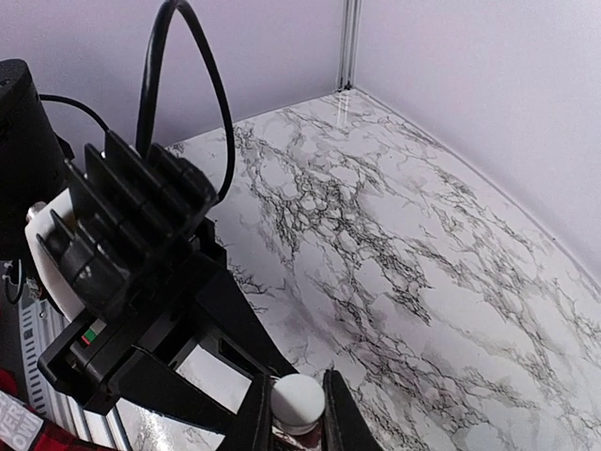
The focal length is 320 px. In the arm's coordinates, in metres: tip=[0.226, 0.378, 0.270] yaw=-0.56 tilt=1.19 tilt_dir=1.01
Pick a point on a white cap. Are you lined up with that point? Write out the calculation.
White cap: at (299, 398)
Spot straight below the gripper: (296, 387)
Gap right in the picture ~ 0.001 m
Gap up in the picture ~ -0.007 m
Picture right, in the arm's axes = (cos(yaw), sin(yaw)) = (cos(-0.56), sin(-0.56)) = (0.847, -0.531)
Picture up, in the arm's axes = (-sin(yaw), cos(yaw)) = (0.531, 0.847)
Move = gap right * picture right + gap up * picture up = 0.001 * (0.847, -0.531) + (-0.007) * (0.531, 0.847) = (-0.003, -0.006) m
New position = tip + move = (0.226, 0.378) + (-0.003, -0.006) = (0.223, 0.372) m
Distance to move = sqrt((-0.003)**2 + (-0.006)**2) = 0.007 m
Lined up (within 0.02 m)? 0.007 < 0.02, so yes
